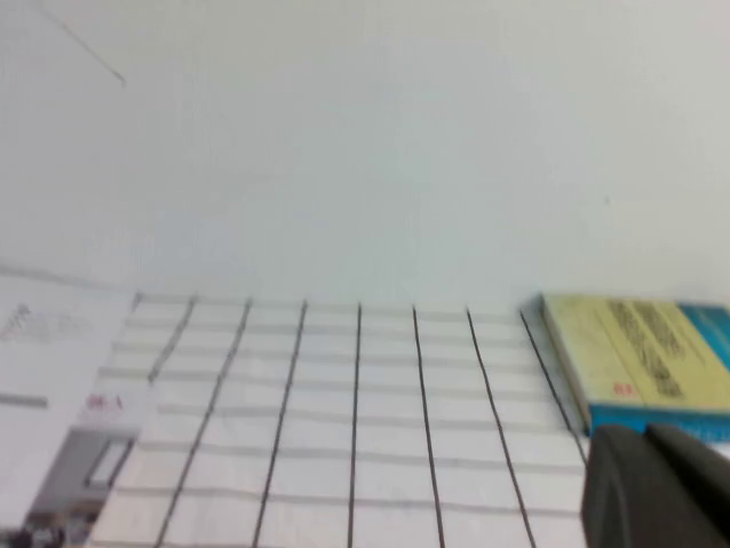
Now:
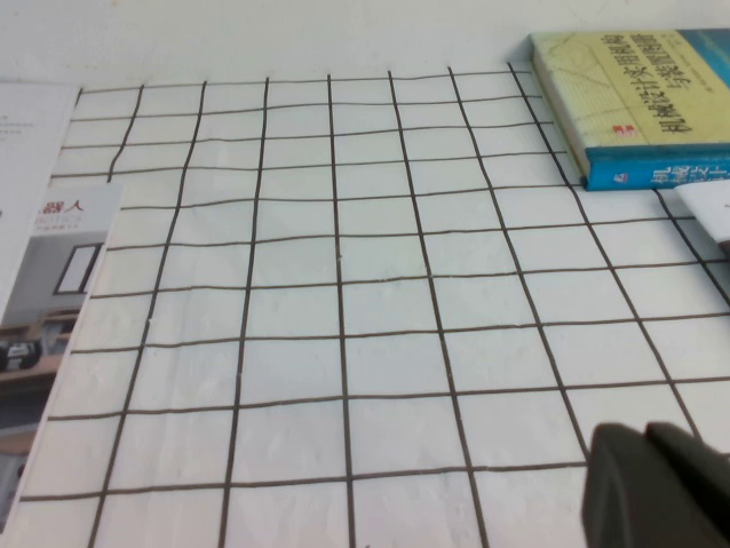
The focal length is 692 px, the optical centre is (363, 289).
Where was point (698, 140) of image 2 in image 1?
[691, 406]
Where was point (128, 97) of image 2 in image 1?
[179, 307]
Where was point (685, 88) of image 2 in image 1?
[681, 358]
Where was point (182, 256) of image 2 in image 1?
[207, 458]
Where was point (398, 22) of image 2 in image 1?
[425, 268]
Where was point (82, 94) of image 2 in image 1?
[140, 301]
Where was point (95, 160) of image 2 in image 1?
[139, 359]
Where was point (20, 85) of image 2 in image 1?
[85, 287]
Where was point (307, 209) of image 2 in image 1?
[327, 427]
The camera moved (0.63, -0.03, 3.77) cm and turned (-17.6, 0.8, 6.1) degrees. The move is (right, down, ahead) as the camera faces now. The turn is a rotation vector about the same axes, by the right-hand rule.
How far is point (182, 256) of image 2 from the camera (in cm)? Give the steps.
In image 1: (207, 458)
Lens distortion: small
Without the rotation = (207, 458) rotated by (17.6, -0.8, -6.1) degrees = (209, 258)
Disparity in x = 209 - 182 = 27 px
Pixels from centre = 209 - 363 = -154 px
Depth = (focal length * move right - pixels from centre * move ahead) / disparity = (692 * 0.63 - (-154) * 3.77) / 27 = (435.96 - (-580.58)) / 27 = 1016.54 / 27 = 37.6 cm
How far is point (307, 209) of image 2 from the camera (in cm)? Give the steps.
In image 1: (327, 427)
Lens distortion: small
Without the rotation = (327, 427) rotated by (17.6, -0.8, -6.1) degrees = (321, 216)
Disparity in x = 321 - 307 = 14 px
Pixels from centre = 321 - 363 = -42 px
Depth = (focal length * move right - pixels from centre * move ahead) / disparity = (692 * 0.63 - (-42) * 3.77) / 14 = (435.96 - (-158.34)) / 14 = 594.3 / 14 = 42.4 cm
